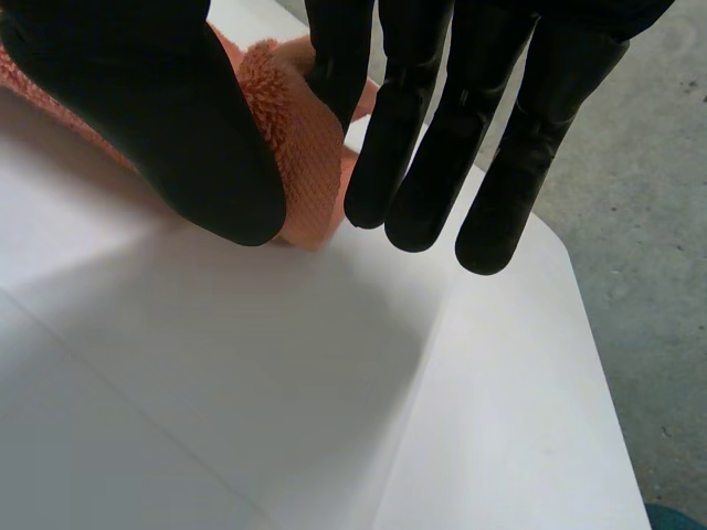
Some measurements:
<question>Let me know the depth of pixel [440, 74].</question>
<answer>Looks like 547 mm.</answer>
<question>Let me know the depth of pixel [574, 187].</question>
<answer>Looks like 543 mm.</answer>
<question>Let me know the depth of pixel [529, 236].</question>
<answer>Looks like 452 mm.</answer>
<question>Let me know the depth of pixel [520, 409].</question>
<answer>Looks like 197 mm.</answer>
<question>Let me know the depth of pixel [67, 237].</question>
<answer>Looks like 116 mm.</answer>
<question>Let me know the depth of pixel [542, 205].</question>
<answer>Looks like 564 mm.</answer>
